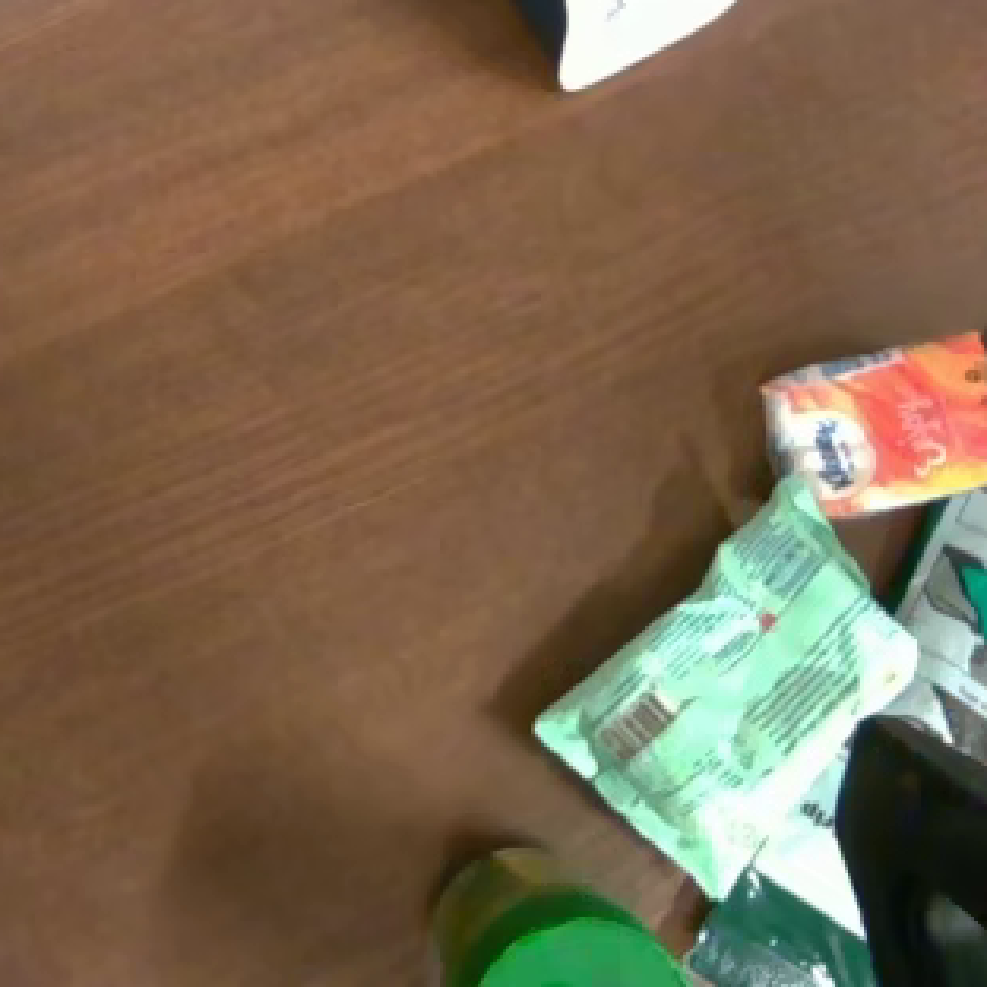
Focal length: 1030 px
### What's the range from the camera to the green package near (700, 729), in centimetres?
Close to 34.0 cm.

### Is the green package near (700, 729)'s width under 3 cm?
No.

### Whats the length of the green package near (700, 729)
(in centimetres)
Estimated 11.2 cm.

